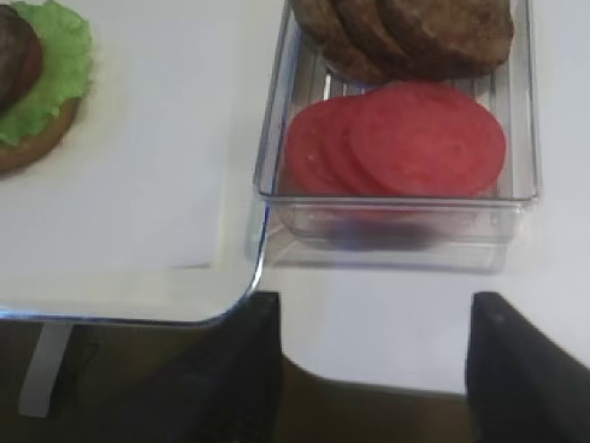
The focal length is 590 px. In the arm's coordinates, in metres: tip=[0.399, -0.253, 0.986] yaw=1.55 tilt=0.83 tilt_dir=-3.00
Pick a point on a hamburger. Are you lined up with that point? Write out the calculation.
Hamburger: pixel (40, 45)
Where the gripper would land if lowered vertically: (433, 418)
Gap right in the image ≈ -0.224 m
Gap up in the image ≈ 0.211 m
Image right, in the arm's axes = (cos(yaw), sin(yaw)) = (cos(1.55), sin(1.55)) = (0.021, 1.000)
Image up, in the arm's axes = (-sin(yaw), cos(yaw)) = (-1.000, 0.021)
Move = gap right × image right + gap up × image up = -0.224 × (0.021, 1.000) + 0.211 × (-1.000, 0.021) = (-0.216, -0.220) m
New position = tip + move = (0.399, -0.253) + (-0.216, -0.220) = (0.183, -0.473) m
Distance to move = √((-0.216)² + (-0.220)²) = 0.308 m
Lined up (within 0.02 m)? 0.308 ≥ 0.02, so no
